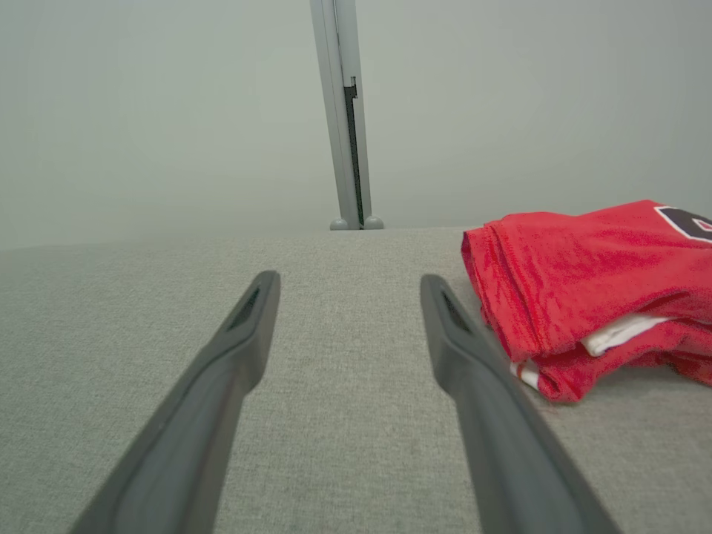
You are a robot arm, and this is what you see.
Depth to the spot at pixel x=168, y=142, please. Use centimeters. It's 70.4 cm away.
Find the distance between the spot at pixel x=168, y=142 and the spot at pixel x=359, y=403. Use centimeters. Around 69.2 cm, point to point.
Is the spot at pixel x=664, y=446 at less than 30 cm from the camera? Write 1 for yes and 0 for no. 1
